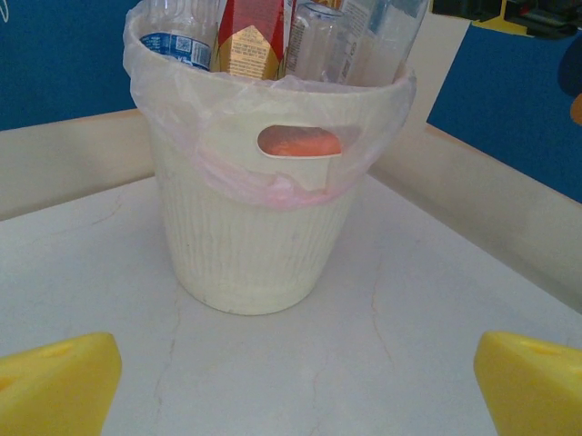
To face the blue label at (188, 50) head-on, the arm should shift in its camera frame up.
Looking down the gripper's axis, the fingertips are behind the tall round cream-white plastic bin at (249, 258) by 10 in.
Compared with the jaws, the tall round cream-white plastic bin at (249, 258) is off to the left.
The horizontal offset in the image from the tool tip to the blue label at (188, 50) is 4 in left.
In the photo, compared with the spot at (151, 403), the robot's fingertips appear higher.
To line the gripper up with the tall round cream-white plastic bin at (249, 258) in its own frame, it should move 2 in left and 5 in down.
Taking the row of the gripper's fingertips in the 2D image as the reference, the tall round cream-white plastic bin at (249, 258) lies above it.
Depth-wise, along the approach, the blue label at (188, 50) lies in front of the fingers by 11 in.
